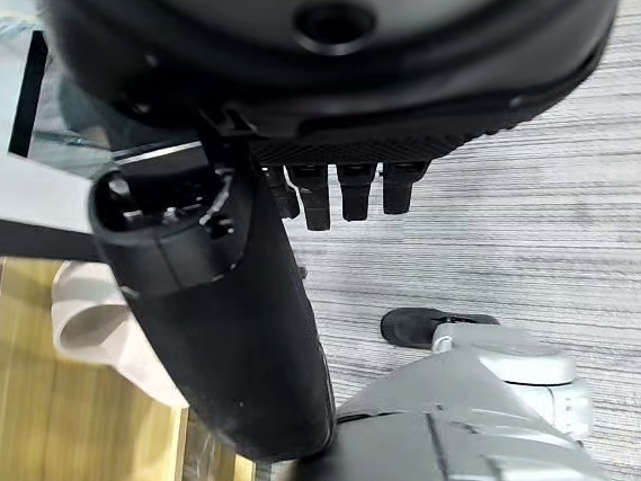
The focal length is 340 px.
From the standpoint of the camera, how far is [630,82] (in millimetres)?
536

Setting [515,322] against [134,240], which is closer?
[134,240]

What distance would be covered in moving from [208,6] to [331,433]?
0.11m

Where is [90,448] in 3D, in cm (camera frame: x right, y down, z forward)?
(-30.4, 27.5, 44.0)

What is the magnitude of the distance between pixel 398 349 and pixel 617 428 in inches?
13.08

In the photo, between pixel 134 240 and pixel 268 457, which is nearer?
pixel 134 240

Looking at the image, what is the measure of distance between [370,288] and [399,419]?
50.6 centimetres

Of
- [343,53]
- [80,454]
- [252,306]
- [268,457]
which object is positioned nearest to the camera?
[343,53]

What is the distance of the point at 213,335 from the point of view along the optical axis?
0.07 meters

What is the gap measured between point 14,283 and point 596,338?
827 millimetres

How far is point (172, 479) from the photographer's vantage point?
0.39 metres

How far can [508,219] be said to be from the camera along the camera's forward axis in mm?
569

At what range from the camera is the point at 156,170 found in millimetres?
62

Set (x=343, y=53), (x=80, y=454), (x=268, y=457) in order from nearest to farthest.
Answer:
(x=343, y=53), (x=268, y=457), (x=80, y=454)

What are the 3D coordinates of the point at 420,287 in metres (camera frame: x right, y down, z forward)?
(0.177, 0.084, 0.598)

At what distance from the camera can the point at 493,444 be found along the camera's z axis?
107mm

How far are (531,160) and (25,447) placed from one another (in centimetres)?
87.4

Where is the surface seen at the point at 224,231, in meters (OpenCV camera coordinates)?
(-0.018, -0.002, 0.064)

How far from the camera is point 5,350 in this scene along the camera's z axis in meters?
0.43

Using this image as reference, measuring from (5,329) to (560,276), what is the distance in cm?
79.4

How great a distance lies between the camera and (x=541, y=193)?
55.9 cm

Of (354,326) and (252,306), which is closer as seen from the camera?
(252,306)

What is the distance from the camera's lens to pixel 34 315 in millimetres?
459
